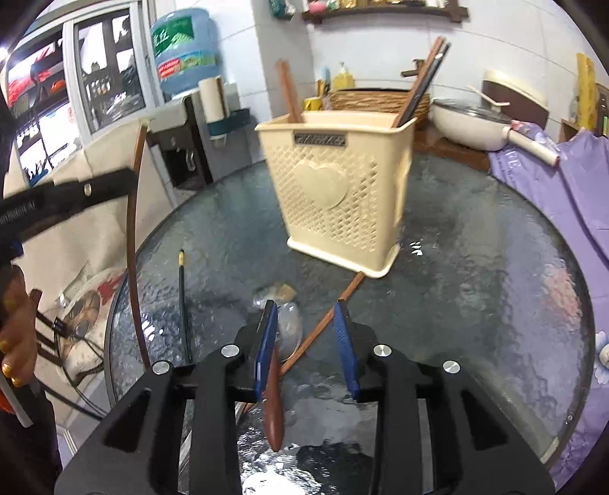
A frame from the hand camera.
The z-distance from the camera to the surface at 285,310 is 202 mm.
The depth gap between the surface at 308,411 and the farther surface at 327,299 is 85 mm.
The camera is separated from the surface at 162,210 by 1008 mm.
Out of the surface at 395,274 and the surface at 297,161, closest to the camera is the surface at 297,161.
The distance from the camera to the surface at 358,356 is 76 mm.
